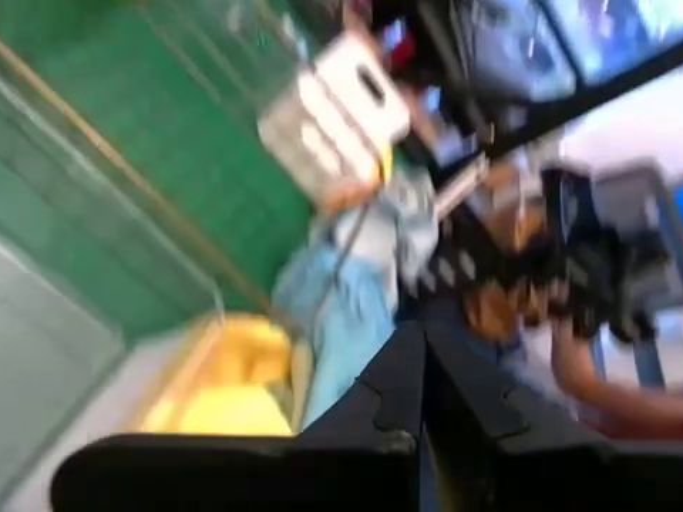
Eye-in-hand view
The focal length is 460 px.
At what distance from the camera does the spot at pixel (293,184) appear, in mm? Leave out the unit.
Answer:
527
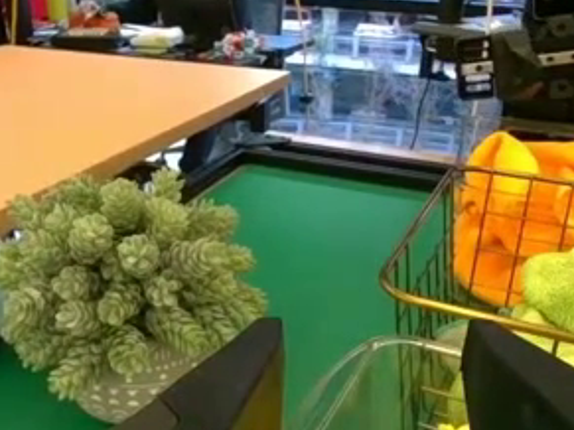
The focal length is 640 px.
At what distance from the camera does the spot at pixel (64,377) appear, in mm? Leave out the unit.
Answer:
315
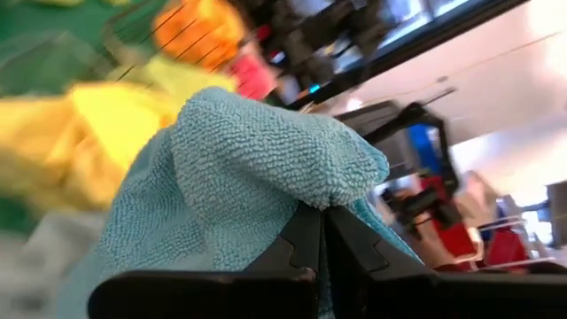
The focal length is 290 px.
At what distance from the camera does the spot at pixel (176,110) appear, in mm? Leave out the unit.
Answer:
388
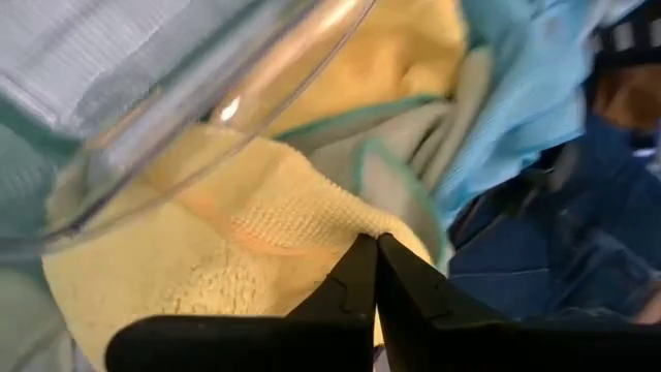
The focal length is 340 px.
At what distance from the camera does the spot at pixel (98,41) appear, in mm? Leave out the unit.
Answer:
146
